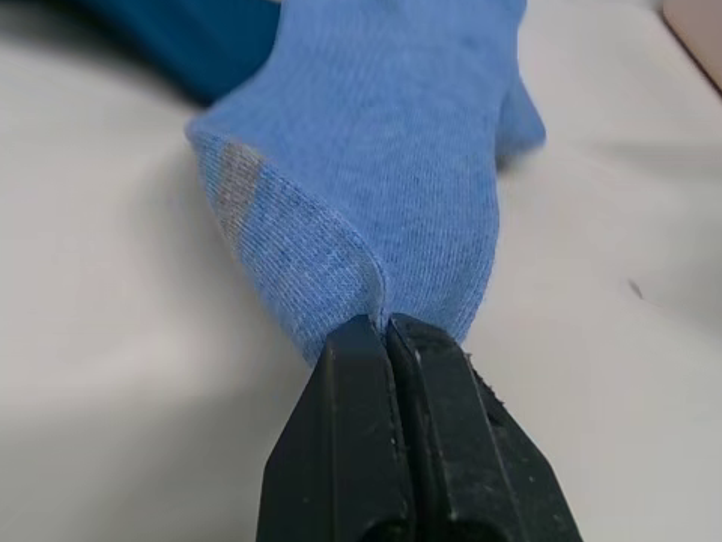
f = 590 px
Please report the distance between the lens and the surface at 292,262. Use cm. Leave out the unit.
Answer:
10.9
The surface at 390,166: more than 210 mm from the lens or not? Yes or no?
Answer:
No
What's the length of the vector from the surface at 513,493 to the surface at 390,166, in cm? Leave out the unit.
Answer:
10.0
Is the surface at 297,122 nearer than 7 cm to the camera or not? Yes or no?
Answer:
No
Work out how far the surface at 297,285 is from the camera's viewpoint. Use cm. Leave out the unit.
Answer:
10.7
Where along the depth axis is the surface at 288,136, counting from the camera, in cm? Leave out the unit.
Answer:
14.8
